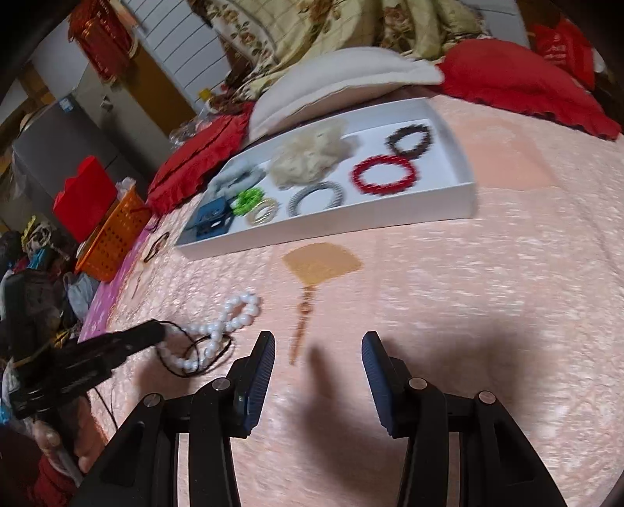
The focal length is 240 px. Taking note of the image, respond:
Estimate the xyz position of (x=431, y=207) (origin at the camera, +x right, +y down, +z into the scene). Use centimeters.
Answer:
(8.5, -5.1, 15.6)

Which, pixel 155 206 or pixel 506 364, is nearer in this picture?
pixel 506 364

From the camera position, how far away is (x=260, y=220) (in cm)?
26.0

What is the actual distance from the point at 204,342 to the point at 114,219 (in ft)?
1.91

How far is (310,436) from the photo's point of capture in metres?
0.12

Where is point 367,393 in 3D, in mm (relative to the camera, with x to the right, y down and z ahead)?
(31, 67, 125)

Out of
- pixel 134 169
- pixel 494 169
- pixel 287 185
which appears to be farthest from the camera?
pixel 134 169

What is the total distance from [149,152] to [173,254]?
1595 millimetres

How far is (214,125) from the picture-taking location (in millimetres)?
448

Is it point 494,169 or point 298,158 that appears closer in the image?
point 494,169

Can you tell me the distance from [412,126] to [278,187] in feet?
0.61

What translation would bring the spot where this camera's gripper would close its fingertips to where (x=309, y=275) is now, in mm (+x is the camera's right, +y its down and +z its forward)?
(-5, -37, 64)

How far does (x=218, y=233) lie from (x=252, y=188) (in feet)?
0.30

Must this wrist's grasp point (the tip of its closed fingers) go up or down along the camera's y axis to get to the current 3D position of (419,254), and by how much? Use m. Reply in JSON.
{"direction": "up", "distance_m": 0.052}

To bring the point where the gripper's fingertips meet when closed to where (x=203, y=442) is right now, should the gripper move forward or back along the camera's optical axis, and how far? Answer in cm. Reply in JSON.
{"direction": "back", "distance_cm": 8.0}

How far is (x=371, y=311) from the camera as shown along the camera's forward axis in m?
0.15

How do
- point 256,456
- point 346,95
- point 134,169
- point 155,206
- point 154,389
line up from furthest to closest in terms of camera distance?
point 134,169, point 155,206, point 346,95, point 154,389, point 256,456

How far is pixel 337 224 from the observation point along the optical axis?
19.3 cm

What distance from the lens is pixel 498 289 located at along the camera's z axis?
0.388 feet

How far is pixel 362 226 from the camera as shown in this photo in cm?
18.9

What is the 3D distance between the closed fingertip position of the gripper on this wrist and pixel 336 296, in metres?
0.05

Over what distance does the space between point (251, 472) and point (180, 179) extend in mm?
505

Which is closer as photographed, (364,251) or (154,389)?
(364,251)

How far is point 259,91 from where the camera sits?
0.67 metres

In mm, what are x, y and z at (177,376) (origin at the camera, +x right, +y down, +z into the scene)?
(-135, 99, 197)

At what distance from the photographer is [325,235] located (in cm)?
20.6

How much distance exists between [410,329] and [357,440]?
0.07 meters
